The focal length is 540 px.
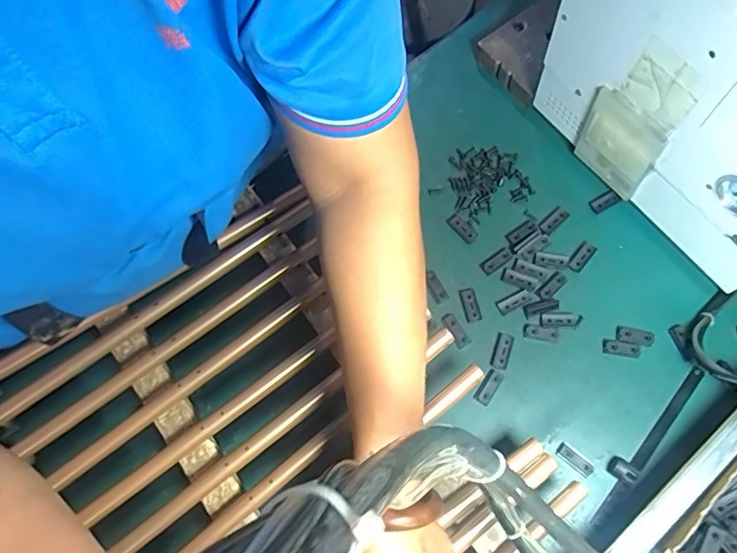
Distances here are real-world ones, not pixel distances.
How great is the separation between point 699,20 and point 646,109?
106 millimetres

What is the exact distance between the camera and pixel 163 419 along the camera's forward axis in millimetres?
505

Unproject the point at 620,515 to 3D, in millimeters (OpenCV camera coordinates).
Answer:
(235, 223, 485)

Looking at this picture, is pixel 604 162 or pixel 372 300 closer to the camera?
pixel 372 300

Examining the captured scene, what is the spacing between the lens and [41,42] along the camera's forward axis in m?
0.230

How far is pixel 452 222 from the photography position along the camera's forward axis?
60.0 centimetres

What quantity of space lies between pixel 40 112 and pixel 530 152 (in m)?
0.511

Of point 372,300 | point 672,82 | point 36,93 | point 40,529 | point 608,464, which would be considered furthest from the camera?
point 608,464

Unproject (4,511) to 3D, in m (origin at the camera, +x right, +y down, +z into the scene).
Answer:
(-0.179, 0.116, 0.283)

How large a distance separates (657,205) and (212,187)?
448 millimetres

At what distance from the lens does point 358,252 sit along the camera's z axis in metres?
0.363

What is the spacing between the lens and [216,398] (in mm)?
565

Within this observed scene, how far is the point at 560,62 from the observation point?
53.8 centimetres

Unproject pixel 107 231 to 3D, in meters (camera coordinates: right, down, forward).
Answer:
(-0.153, -0.027, 0.335)

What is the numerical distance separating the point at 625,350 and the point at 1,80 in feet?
1.753

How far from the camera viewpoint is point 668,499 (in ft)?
1.470

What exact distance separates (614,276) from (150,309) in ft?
1.550

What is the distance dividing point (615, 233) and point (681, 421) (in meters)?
0.207

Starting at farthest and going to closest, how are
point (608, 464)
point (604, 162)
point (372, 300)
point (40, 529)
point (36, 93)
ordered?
point (604, 162) → point (608, 464) → point (372, 300) → point (40, 529) → point (36, 93)

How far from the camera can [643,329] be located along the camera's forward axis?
53.8 centimetres

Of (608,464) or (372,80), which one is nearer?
(372,80)

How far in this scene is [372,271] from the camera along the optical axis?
1.184ft

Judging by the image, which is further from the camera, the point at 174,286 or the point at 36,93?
the point at 174,286
